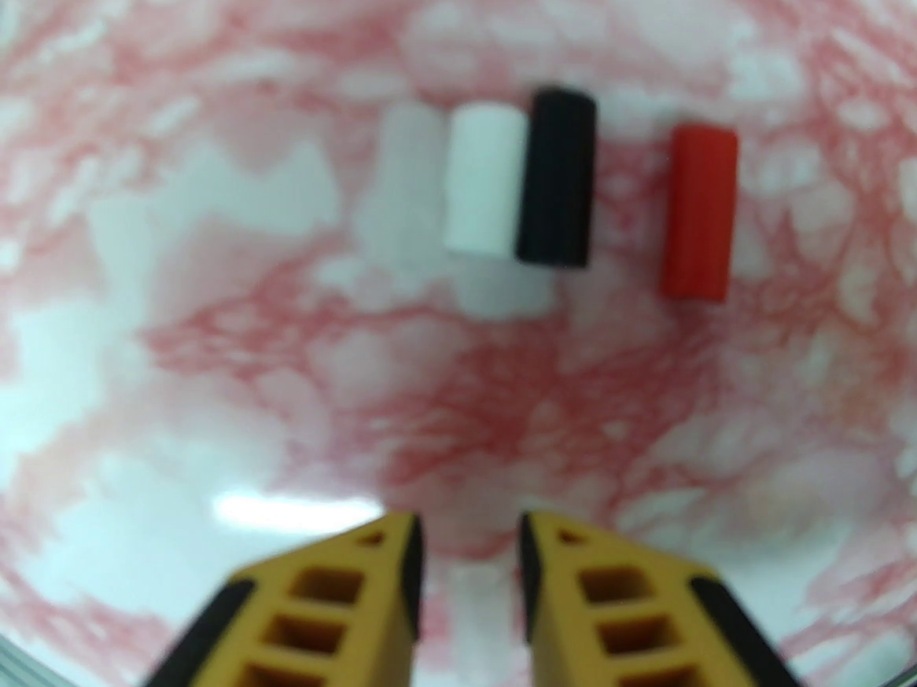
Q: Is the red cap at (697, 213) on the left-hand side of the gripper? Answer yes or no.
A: no
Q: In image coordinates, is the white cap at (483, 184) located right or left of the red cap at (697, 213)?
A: left
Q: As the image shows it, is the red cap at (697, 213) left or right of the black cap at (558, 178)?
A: right
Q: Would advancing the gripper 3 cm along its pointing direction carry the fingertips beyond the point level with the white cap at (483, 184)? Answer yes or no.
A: no
